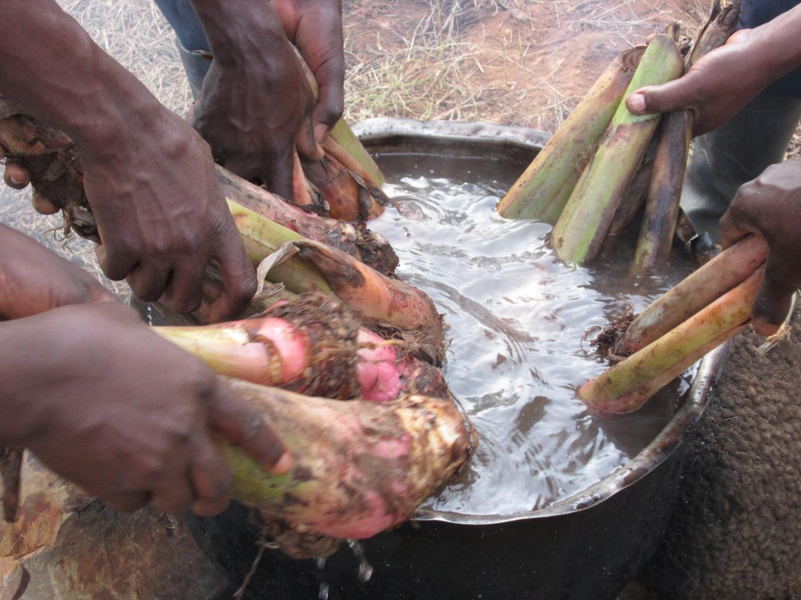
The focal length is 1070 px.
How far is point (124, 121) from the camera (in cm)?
90.5
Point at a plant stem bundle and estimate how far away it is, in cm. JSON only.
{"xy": [613, 161], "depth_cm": 127.1}
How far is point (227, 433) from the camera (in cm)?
76.3
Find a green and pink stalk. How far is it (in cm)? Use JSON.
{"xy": [309, 352], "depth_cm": 91.0}
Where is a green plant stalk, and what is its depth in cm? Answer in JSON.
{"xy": [351, 459], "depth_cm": 86.3}
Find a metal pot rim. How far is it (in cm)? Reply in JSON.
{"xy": [670, 428], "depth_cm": 97.1}
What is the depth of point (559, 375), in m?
1.161
